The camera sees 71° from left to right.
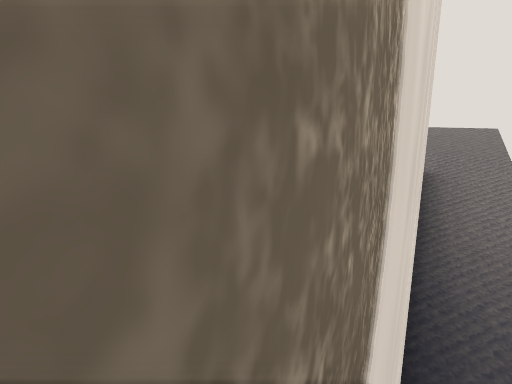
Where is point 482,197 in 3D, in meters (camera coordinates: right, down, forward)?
(1.259, 0.031, 2.004)

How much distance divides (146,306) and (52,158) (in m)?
0.061

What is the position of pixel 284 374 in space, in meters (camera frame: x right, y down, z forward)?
(0.022, 0.140, 0.277)

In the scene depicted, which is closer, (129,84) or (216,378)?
(129,84)

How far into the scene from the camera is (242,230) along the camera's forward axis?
18.6 centimetres

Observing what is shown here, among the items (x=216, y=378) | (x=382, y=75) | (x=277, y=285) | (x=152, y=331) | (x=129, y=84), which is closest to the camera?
(x=129, y=84)

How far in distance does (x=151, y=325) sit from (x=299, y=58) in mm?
187

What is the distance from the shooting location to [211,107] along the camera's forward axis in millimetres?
148

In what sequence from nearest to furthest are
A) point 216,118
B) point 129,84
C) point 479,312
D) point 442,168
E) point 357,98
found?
1. point 129,84
2. point 216,118
3. point 357,98
4. point 479,312
5. point 442,168

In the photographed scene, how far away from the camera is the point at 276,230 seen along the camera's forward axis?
230 mm

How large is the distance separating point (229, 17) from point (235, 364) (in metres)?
0.172

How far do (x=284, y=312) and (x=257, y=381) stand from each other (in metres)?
0.051

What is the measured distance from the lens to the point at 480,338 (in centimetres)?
119.1

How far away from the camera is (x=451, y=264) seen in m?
1.532

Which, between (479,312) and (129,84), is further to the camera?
(479,312)

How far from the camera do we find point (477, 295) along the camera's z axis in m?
1.361

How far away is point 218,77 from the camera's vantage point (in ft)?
0.495

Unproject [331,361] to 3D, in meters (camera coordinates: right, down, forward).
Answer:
(0.095, 0.213, 0.453)

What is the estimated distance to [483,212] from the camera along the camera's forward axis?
186.7cm

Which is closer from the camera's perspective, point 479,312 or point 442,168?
point 479,312

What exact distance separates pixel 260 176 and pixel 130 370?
0.114 meters

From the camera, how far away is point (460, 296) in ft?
4.478

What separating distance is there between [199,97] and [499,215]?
2110mm
